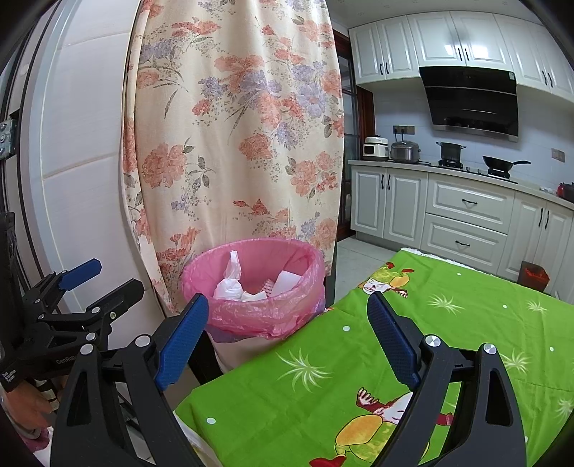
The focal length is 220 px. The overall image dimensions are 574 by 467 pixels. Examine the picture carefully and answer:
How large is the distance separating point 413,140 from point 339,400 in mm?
2372

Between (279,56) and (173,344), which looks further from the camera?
(279,56)

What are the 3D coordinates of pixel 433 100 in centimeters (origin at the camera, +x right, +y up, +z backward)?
(129.7, 121.8, -137.0)

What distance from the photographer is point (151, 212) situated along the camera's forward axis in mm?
403

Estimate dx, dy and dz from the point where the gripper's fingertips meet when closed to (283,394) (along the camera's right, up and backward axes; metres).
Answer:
(-0.007, -0.152, -0.088)

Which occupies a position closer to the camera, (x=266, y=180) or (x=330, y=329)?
(x=330, y=329)

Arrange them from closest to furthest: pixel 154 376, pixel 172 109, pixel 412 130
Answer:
pixel 154 376, pixel 172 109, pixel 412 130

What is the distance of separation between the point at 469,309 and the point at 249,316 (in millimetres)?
385

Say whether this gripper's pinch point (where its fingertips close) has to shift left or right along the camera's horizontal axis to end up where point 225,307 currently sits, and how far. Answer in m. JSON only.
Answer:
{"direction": "left", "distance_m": 0.082}

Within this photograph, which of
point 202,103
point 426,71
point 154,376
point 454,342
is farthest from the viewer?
point 426,71

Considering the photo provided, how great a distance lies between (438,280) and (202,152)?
60.6 cm

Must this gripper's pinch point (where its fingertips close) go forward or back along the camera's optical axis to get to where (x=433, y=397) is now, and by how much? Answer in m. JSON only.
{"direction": "back", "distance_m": 0.087}

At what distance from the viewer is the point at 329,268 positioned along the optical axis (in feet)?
2.77

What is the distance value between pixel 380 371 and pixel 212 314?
0.761 feet

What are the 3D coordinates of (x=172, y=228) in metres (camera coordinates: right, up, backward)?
(-0.249, 0.020, -0.428)

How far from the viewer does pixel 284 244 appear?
0.47 metres

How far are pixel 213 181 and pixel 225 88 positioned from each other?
244 millimetres

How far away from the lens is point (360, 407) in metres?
0.19

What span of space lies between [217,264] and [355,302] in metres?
0.29

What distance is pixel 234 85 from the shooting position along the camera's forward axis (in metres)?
0.45

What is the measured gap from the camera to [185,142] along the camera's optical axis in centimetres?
41.9

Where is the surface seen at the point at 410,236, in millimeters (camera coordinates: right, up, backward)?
(1047, 6, -1689)

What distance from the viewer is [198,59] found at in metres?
0.37

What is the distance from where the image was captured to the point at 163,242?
16.73 inches

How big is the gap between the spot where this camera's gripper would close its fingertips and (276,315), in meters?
0.15

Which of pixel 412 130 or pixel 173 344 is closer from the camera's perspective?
pixel 173 344

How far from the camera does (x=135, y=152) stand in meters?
0.34
